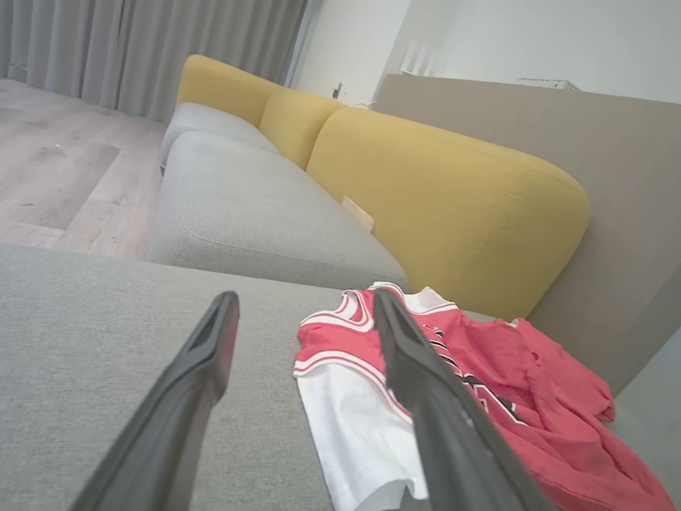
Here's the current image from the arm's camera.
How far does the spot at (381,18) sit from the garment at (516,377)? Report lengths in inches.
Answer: About 85.3 in
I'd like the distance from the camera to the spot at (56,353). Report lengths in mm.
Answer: About 224 mm
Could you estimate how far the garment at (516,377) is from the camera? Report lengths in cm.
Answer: About 39.3 cm
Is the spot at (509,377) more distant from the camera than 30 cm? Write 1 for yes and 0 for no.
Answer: 1
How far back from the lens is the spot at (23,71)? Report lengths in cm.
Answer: About 263.3 cm
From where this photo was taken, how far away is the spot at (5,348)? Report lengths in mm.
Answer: About 210 mm
